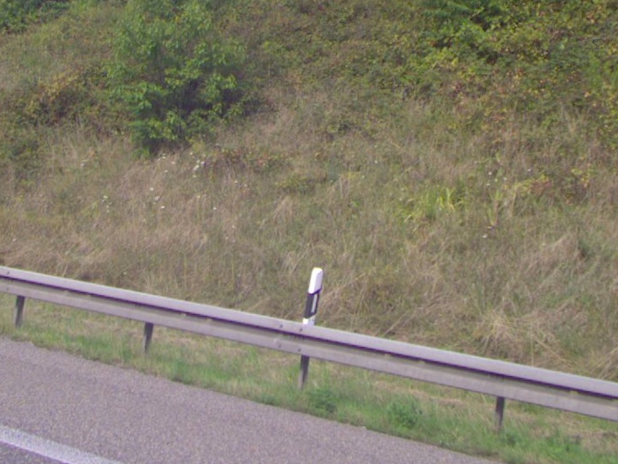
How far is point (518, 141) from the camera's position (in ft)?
53.8

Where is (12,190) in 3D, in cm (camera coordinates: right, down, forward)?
(-620, -84, 1769)

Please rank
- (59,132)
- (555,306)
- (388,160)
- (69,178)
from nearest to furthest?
(555,306)
(388,160)
(69,178)
(59,132)

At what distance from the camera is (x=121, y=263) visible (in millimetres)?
14303

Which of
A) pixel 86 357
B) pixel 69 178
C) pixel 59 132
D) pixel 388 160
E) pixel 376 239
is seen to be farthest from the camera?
pixel 59 132

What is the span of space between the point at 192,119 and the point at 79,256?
5104 mm

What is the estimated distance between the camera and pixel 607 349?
11424 mm

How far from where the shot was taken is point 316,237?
14808 mm

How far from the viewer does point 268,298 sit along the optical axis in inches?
517

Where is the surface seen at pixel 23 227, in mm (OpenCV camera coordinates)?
(-5412, -81, 16049)

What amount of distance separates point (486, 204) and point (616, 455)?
20.1 ft

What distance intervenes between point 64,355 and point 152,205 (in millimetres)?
7696

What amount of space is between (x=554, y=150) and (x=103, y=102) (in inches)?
409

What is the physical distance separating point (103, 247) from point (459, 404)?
7.27 m

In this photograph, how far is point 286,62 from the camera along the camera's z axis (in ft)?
69.7

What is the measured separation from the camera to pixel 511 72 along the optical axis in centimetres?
1933

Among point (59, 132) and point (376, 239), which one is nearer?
point (376, 239)

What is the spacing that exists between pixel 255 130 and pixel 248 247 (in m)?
4.79

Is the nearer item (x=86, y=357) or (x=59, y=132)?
(x=86, y=357)

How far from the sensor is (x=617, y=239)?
13672mm

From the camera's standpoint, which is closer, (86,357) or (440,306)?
(86,357)

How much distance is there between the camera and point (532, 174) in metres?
15.7

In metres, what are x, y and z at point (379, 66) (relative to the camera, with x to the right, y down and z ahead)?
(1.51, -3.51, 19.64)
